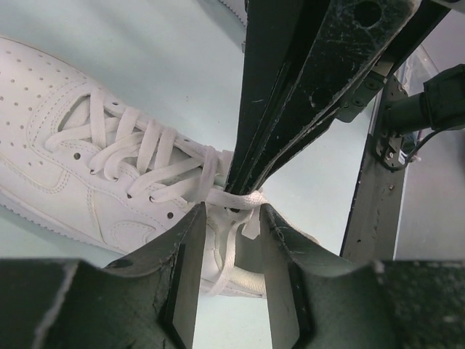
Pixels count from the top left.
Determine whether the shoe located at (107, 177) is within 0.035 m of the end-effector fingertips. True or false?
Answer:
False.
